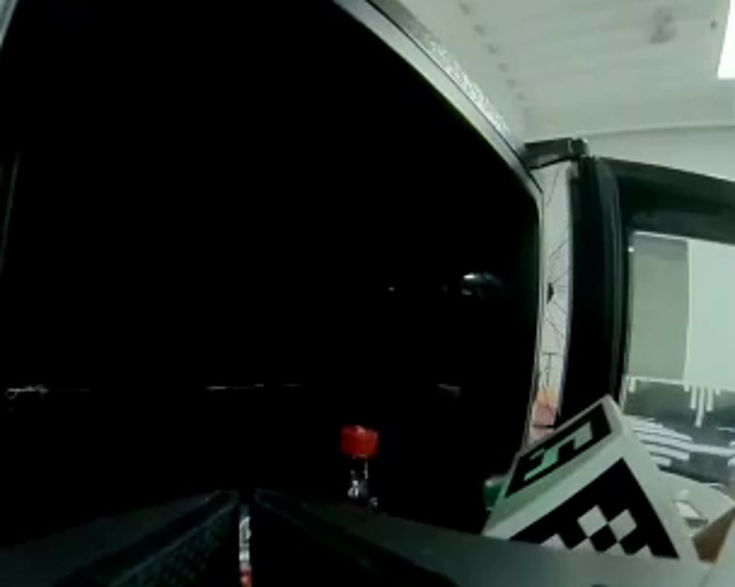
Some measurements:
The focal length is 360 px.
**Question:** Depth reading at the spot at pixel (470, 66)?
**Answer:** ~2.25 metres

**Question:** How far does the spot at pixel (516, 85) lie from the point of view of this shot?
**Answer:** ~2.82 metres

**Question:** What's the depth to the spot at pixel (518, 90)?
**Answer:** ~2.89 metres

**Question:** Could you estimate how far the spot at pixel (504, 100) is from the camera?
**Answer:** ~2.76 metres

